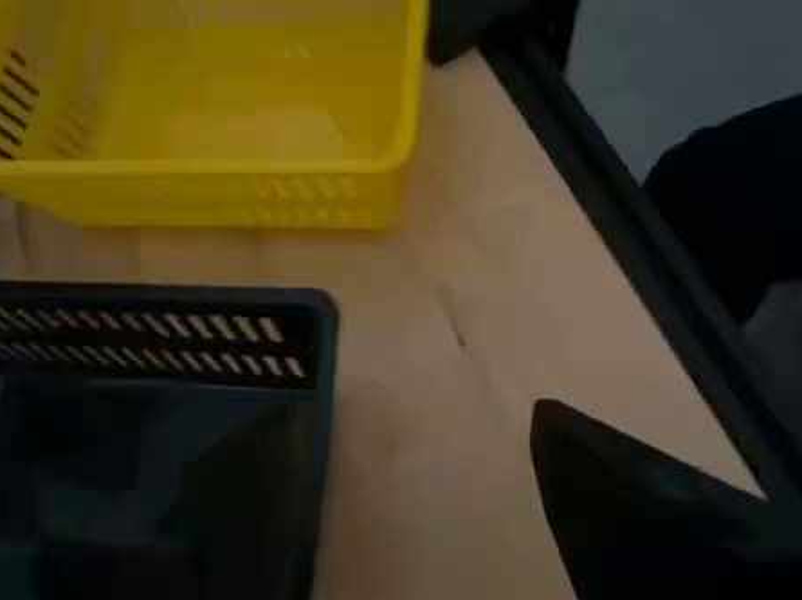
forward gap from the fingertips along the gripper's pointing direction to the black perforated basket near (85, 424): 84 mm
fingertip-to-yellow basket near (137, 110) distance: 202 mm
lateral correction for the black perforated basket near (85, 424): left
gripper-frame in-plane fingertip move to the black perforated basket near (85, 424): left 113 mm, down 46 mm
